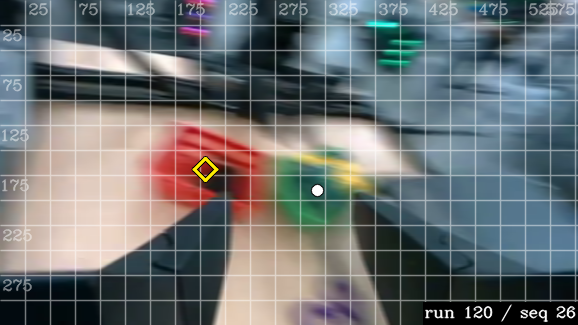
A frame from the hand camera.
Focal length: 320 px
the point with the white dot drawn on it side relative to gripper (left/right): Right.
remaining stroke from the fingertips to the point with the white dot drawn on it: 31 centimetres.
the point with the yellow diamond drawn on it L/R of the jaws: Left.
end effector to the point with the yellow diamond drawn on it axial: 35 centimetres.
